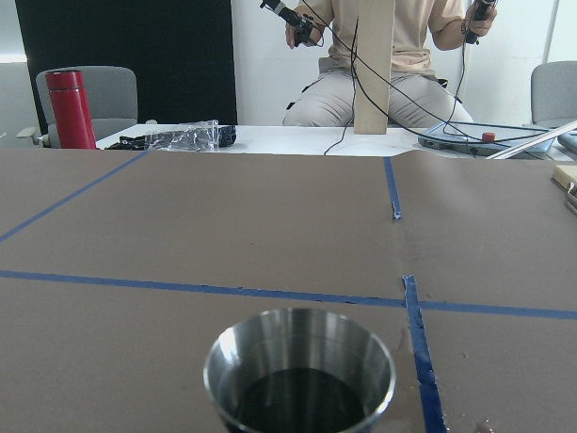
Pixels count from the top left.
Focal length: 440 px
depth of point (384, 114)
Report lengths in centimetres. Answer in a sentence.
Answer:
From the viewpoint of this photo, point (384, 114) is 125.4 cm away.
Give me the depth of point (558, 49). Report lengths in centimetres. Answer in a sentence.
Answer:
Point (558, 49) is at a depth of 231.6 cm.
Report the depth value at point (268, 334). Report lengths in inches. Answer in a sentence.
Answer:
In this image, the depth of point (268, 334) is roughly 5.2 in.
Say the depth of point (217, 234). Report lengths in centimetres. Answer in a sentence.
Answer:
In this image, the depth of point (217, 234) is roughly 44.9 cm.
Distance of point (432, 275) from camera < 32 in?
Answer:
Yes.
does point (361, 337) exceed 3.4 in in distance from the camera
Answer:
Yes.
